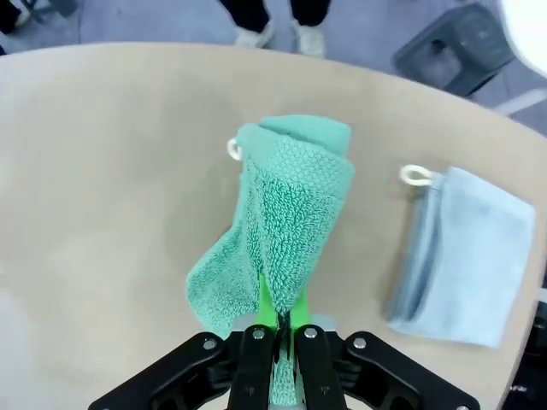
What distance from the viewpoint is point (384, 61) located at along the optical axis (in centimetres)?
120.5

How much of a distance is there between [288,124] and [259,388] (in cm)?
10.0

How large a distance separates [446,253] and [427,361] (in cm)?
14.0

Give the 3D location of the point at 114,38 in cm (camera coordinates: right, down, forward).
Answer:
(-78.3, -84.3, 120.4)

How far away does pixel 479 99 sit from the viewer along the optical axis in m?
1.200

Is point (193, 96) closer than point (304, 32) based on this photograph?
Yes

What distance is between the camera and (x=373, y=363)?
0.087 m

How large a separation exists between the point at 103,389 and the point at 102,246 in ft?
0.611

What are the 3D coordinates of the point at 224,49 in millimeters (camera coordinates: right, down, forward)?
(-55, -177, 305)

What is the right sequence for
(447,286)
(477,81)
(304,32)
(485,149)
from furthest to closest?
(304,32) > (477,81) > (485,149) > (447,286)

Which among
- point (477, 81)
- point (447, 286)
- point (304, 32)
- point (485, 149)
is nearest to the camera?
point (447, 286)

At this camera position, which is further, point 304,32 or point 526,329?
point 304,32

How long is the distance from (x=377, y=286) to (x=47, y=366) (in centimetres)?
43.6

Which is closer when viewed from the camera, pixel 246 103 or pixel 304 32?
pixel 246 103

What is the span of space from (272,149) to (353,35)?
1.373 metres

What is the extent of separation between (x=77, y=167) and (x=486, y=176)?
1.572 feet

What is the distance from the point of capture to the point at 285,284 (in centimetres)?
12.5

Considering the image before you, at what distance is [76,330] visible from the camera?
301 millimetres

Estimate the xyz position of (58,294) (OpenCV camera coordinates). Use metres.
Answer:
(-0.261, 0.101, 0.301)

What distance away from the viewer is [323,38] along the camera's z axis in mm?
1126

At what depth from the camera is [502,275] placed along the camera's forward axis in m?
0.288

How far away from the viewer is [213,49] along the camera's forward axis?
12.01 inches

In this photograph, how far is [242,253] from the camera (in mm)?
144
